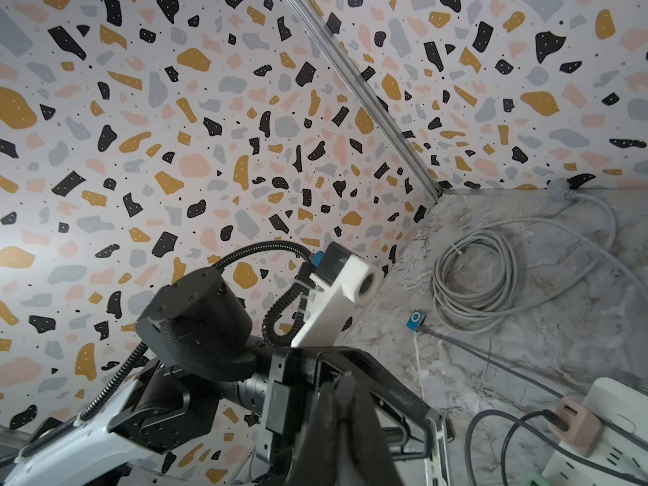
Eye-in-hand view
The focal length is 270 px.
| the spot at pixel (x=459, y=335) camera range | 20 in. |
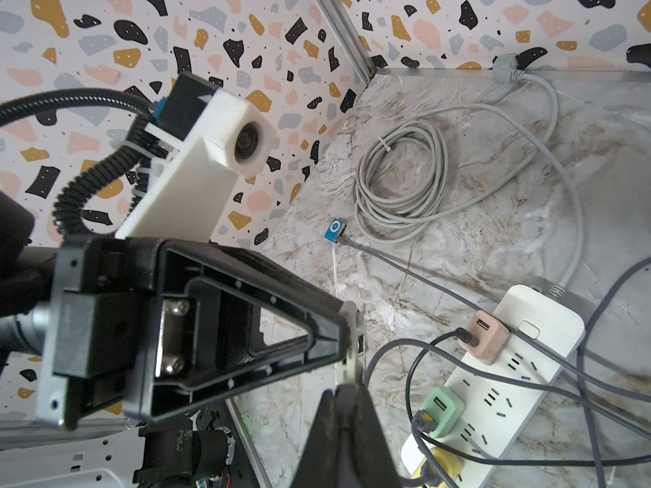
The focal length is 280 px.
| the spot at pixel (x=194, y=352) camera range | 5 in. |
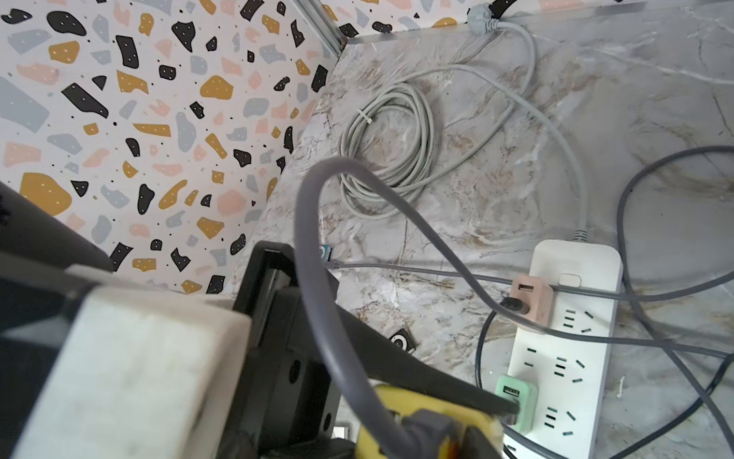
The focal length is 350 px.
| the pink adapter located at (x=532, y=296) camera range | 12 in. |
